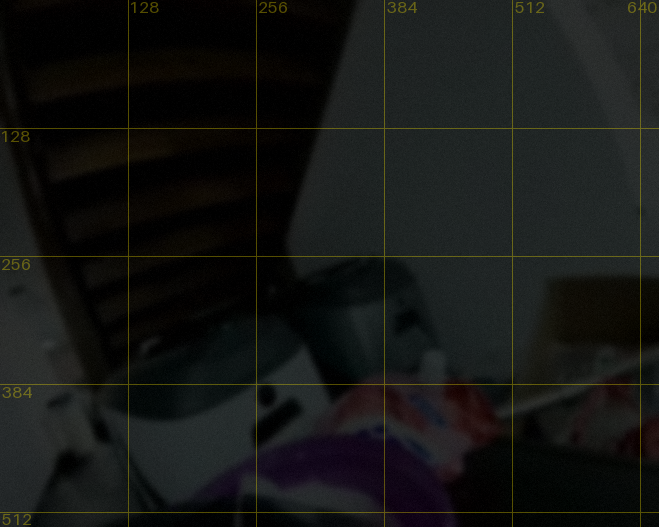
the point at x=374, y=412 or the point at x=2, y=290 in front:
the point at x=374, y=412
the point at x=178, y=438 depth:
45 cm
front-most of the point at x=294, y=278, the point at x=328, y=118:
the point at x=328, y=118
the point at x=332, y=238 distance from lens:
170 cm
